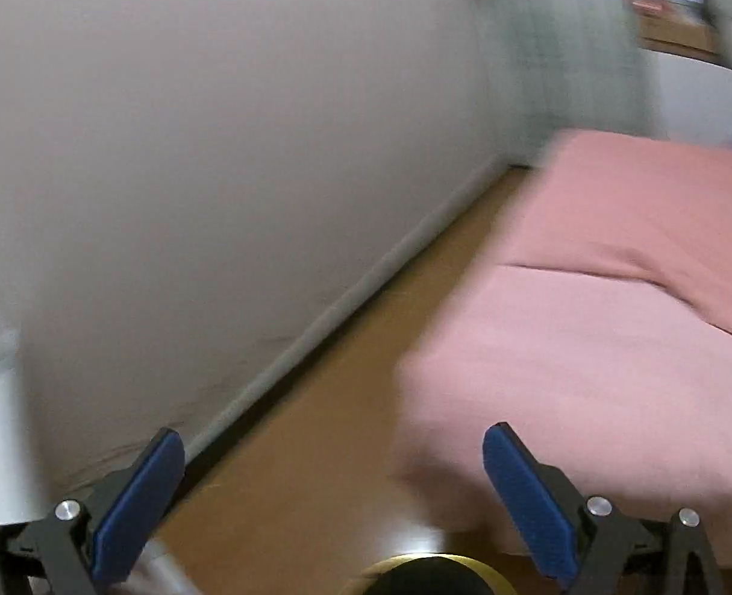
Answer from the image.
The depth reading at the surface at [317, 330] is 120 centimetres.
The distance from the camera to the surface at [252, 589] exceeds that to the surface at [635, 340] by 19 centimetres.
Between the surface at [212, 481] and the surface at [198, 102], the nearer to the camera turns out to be the surface at [198, 102].
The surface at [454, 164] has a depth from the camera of 178 centimetres.
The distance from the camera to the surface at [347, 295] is 130 centimetres.
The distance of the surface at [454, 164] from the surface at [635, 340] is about 156 centimetres.
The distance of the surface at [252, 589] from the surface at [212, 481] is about 35 centimetres.
